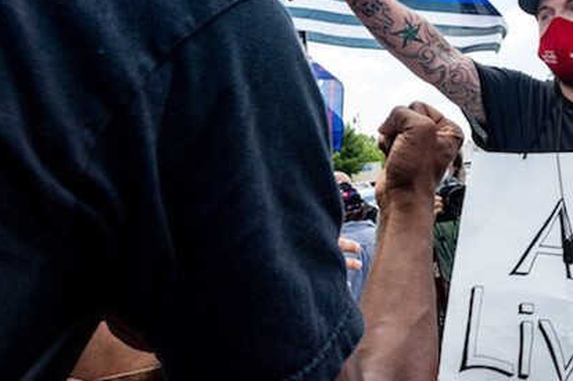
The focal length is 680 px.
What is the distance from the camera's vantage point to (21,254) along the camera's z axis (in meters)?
0.58

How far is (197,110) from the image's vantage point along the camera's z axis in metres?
0.61

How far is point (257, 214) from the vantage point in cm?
62

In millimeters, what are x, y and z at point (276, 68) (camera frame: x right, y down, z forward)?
(-7, -116, 644)

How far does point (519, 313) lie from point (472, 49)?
3571mm

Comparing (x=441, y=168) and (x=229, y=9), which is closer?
(x=229, y=9)

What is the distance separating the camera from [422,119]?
3.99 feet

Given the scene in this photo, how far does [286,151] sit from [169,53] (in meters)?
0.14

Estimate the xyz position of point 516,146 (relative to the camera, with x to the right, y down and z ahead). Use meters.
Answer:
(0.82, -0.15, 2.31)

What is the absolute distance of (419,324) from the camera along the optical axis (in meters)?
0.91

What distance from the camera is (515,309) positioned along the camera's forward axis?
2.11 m

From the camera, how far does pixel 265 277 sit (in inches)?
24.8

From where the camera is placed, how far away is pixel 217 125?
608 mm

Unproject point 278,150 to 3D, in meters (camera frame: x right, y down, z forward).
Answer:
(0.00, -0.04, 0.64)

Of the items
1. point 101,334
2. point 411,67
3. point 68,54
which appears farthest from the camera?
point 411,67

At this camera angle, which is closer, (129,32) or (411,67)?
(129,32)

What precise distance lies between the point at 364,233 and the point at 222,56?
13.5 ft

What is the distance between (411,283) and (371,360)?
0.13 m

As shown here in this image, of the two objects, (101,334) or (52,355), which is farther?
(101,334)

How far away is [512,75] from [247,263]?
2.12 metres

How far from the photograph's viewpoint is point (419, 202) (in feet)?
3.57

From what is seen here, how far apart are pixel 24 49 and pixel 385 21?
1995mm

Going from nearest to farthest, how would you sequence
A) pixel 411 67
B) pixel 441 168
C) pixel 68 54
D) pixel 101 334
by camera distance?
pixel 68 54 → pixel 441 168 → pixel 101 334 → pixel 411 67
